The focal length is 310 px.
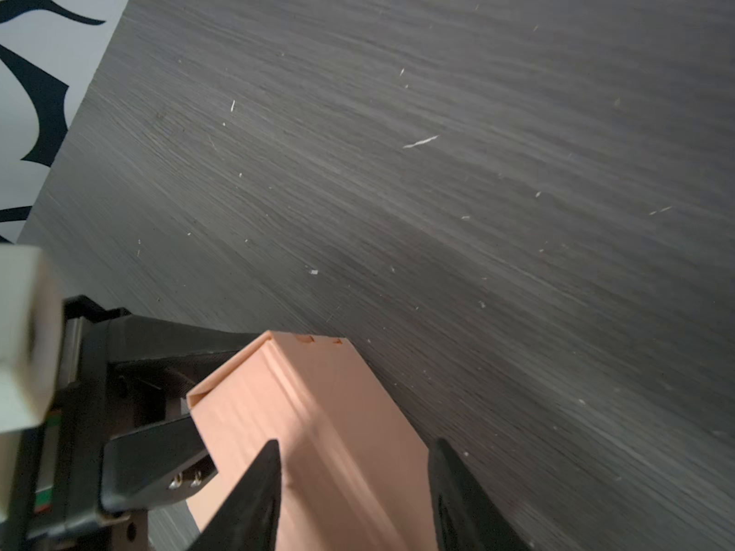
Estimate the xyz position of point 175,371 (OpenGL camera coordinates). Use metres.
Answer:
(-0.090, -0.042, -0.140)

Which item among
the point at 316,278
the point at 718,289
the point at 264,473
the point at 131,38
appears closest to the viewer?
the point at 264,473

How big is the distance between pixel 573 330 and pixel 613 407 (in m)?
0.040

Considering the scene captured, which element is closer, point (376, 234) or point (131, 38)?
point (376, 234)

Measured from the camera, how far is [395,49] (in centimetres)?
23.7

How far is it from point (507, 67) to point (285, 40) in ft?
0.629

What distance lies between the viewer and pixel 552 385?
17.5 centimetres

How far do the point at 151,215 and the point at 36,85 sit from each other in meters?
0.291

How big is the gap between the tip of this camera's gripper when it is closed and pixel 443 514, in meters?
0.029

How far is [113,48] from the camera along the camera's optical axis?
1.209 ft

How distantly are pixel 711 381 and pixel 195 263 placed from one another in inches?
13.80

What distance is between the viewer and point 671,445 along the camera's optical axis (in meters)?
0.156

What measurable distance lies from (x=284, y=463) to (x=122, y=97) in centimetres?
43.6

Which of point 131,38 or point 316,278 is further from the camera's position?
point 131,38

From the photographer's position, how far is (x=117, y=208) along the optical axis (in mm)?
326

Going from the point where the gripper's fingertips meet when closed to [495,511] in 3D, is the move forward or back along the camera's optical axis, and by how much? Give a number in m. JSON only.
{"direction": "back", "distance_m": 0.028}

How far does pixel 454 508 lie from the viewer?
7.2 centimetres

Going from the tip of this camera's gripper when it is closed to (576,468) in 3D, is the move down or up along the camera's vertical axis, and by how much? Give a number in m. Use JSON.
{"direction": "down", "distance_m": 0.045}

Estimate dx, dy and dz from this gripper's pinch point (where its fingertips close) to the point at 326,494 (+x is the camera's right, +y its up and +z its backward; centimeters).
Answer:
(-0.8, -1.3, -0.2)

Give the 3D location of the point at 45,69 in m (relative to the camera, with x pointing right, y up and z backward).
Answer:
(-0.421, 0.253, -0.390)

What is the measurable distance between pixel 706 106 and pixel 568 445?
18.3 cm

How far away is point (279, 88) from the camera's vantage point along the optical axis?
0.886 feet

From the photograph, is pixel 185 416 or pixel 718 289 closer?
pixel 185 416

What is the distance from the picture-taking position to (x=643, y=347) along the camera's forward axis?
6.47 inches

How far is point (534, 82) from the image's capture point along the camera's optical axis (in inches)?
7.88

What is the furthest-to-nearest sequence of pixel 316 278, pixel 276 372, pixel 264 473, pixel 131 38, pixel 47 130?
pixel 47 130 → pixel 131 38 → pixel 316 278 → pixel 276 372 → pixel 264 473

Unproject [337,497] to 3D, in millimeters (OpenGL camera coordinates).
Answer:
(-9, -65, -95)
